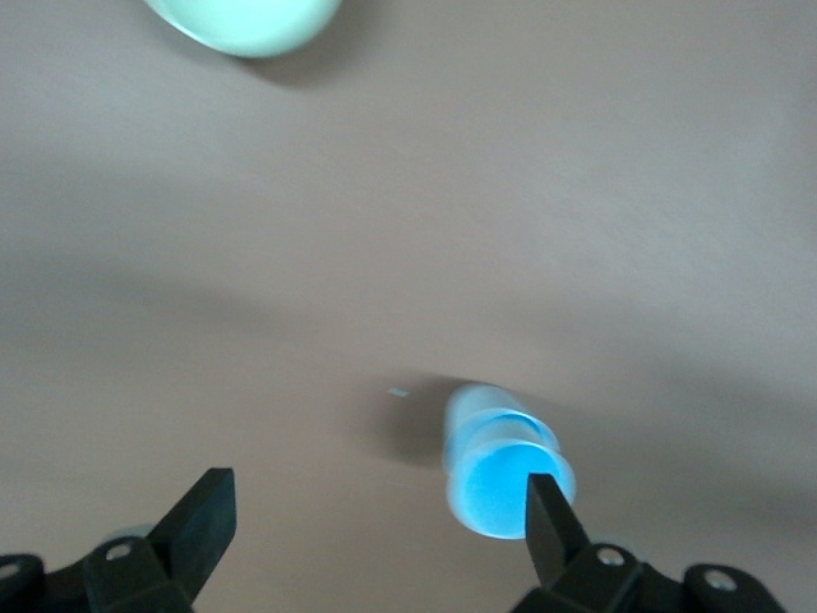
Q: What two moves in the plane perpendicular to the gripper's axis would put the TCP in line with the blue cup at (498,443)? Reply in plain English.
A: To line the gripper up with the blue cup at (498,443) in its own frame, it should move 6.6 centimeters right and 3.8 centimeters down.
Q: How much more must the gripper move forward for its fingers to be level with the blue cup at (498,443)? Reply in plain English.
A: Counting only the direction the gripper points, the blue cup at (498,443) is ahead of the jaw tips by 15.7 centimeters.
